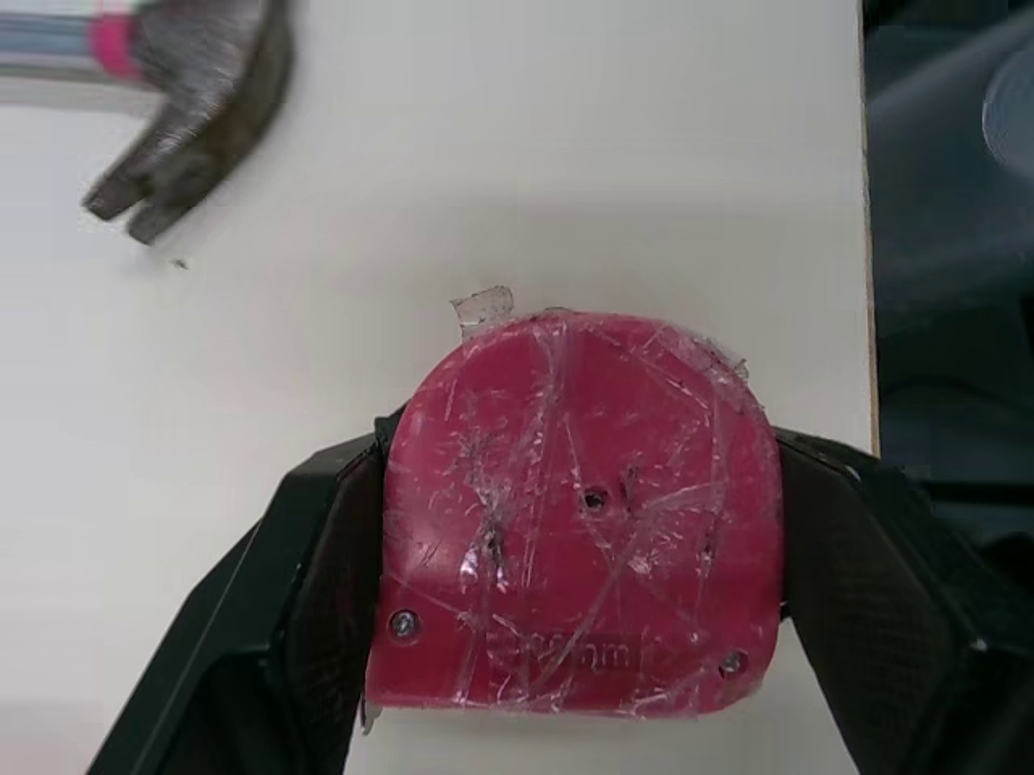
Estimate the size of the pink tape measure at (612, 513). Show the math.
True span ≈ 5.4 cm
Edges: (384, 507), (783, 519)
Span in the image = √((783 − 384)² + (519 − 507)²) = 399 px
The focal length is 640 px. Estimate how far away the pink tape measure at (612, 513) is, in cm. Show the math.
Distance from the camera = focal length × true span ÷ span in the image = 640 × 5.4 ÷ 399 = 8.7 cm
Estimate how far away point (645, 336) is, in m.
0.090
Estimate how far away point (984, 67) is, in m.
0.215
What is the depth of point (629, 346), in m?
0.089
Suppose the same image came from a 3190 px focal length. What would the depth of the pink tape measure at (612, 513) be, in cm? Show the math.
Distance from the camera = focal length × true span ÷ span in the image = 3190 × 5.4 ÷ 399 = 43.2 cm
